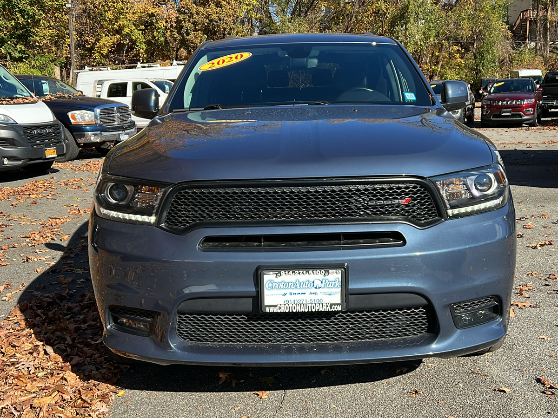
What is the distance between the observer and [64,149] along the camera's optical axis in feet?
40.6

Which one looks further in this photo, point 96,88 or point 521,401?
point 96,88

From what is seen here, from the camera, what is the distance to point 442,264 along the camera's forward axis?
2.72 m

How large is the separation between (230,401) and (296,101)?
1902 mm

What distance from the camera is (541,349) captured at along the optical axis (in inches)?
144

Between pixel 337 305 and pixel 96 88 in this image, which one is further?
pixel 96 88

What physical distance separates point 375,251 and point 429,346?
49 cm

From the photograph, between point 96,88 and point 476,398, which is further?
point 96,88

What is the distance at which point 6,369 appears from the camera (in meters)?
3.57

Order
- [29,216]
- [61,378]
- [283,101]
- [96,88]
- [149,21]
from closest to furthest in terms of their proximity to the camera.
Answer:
[61,378], [283,101], [29,216], [96,88], [149,21]

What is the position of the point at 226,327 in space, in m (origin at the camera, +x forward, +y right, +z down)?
(2.87, -0.22, 0.51)

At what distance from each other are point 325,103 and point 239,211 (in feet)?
4.96

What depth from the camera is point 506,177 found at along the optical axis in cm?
302

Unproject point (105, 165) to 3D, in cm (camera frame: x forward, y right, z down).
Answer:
(317, -81, -21)

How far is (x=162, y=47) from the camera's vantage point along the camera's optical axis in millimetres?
39009

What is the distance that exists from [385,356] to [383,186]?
709mm

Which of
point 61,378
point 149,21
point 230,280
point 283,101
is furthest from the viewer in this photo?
point 149,21

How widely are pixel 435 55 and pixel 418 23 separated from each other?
21.7 ft

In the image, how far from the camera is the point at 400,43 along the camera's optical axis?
509cm

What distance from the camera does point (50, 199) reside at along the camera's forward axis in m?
9.73

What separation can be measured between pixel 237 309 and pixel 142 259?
449mm

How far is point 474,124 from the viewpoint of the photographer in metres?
26.8

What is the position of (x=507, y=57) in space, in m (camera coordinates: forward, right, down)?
(43.52, 14.96, -9.91)
